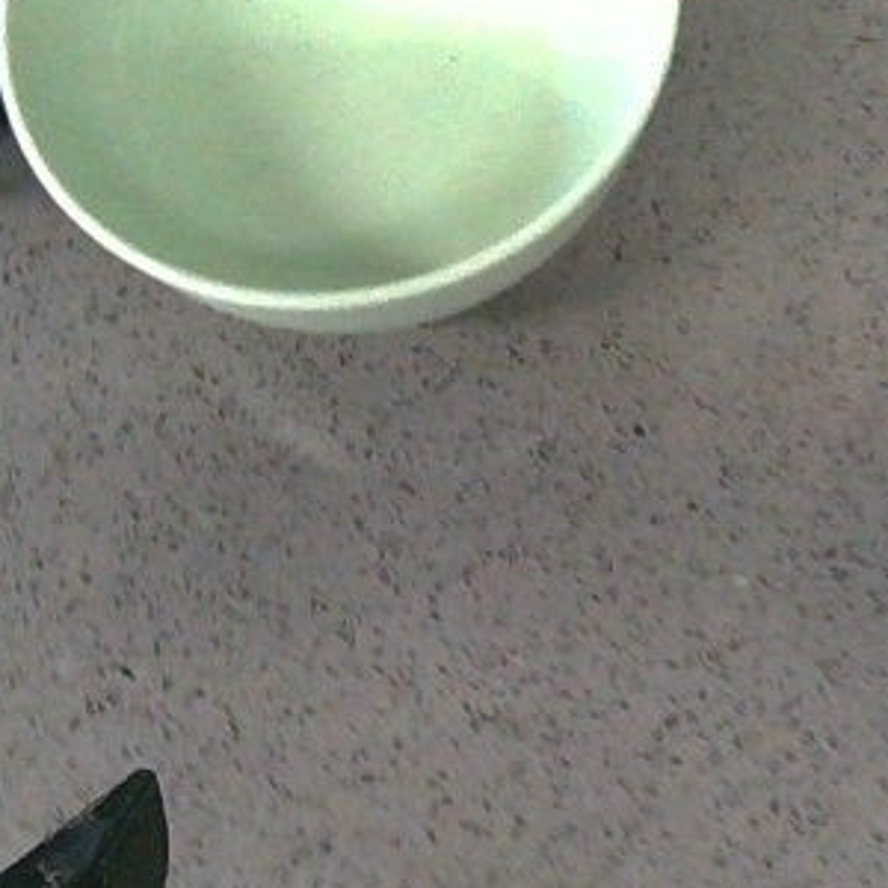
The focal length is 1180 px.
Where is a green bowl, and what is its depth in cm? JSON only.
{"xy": [335, 63], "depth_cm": 28.9}
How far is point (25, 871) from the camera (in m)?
0.08
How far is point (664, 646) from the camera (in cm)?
25.4
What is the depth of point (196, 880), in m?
0.25
